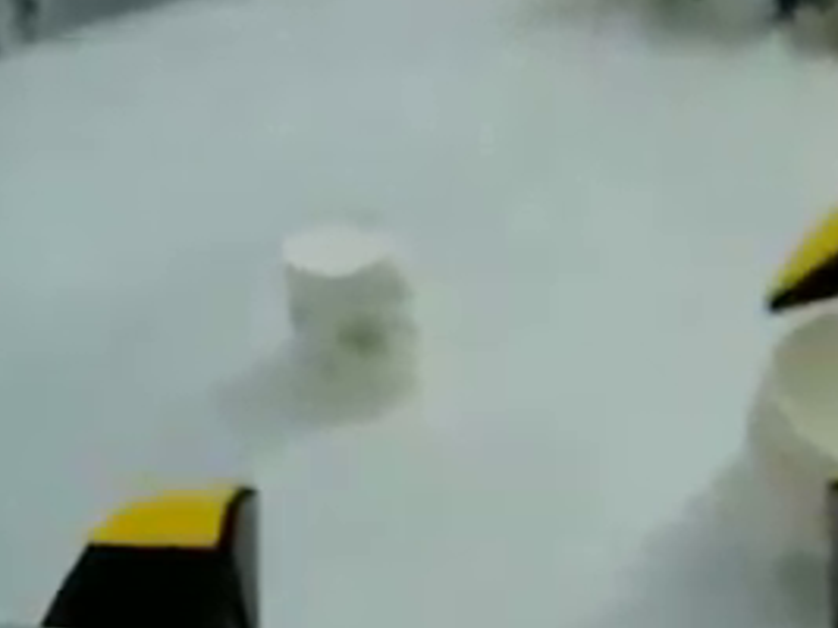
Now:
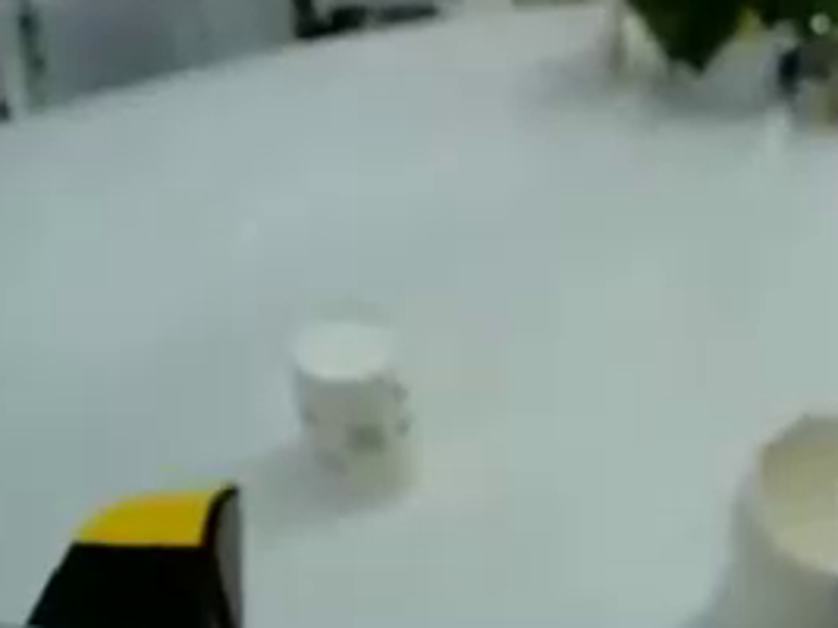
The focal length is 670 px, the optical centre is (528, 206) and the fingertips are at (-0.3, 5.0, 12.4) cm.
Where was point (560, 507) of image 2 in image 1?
[565, 414]
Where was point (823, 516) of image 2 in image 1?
[837, 413]
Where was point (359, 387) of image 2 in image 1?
[358, 287]
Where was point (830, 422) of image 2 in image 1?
out of view
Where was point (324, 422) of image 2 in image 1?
[322, 325]
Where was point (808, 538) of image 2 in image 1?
[828, 434]
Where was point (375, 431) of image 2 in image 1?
[374, 334]
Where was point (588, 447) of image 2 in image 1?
[593, 355]
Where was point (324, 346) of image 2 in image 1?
[321, 247]
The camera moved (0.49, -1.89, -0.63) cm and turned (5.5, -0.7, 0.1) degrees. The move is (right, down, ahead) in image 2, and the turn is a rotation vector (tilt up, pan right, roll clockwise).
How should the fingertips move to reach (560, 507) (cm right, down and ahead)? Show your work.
Match in image 1: (565, 414)
Lens distortion: too large to triangulate
Depth by eye ≈ 31.2 cm
Right of the camera ≈ 1.6 cm
Down from the camera ≈ 15.1 cm
Offset = (right, down, depth) - fingertips = (1.6, 15.1, 31.2) - (-0.3, 5.0, 12.4) = (1.9, 10.1, 18.8) cm
Would closing now pinch that exact spot? no
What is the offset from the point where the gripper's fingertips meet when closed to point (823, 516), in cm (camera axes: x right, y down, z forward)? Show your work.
Match in image 1: (837, 413)
Lens distortion: too large to triangulate
Depth by eye ≈ 19.3 cm
Right of the camera ≈ 10.0 cm
Down from the camera ≈ 10.5 cm
Offset = (right, down, depth) - fingertips = (10.0, 10.5, 19.3) - (-0.3, 5.0, 12.4) = (10.3, 5.5, 6.9) cm
Would closing now pinch that exact spot? no
